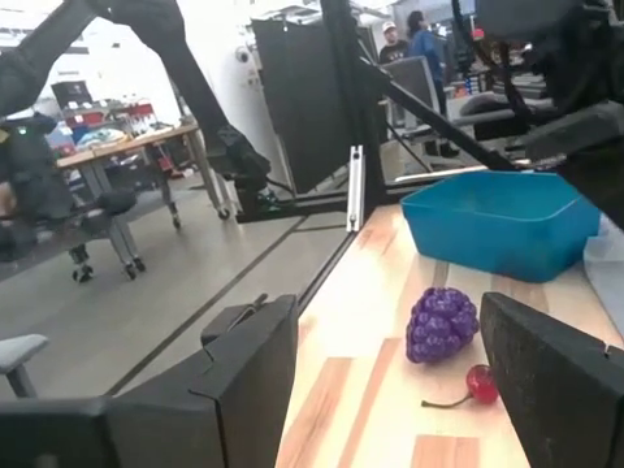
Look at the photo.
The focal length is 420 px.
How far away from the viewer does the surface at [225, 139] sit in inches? That's 30.0 inches.
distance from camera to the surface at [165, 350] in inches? The camera is 85.1 inches from the surface at [165, 350].
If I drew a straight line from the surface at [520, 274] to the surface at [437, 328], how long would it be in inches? 5.5 inches or so.
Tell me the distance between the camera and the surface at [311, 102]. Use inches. That's 143.3 inches.
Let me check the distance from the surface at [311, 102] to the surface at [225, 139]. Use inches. It comes to 119.7 inches.
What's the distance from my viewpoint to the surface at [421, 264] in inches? The camera is 18.4 inches from the surface at [421, 264].
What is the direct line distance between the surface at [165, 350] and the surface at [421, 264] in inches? Best guess: 77.5 inches.
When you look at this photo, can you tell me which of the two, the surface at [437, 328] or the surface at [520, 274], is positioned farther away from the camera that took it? Probably the surface at [520, 274].
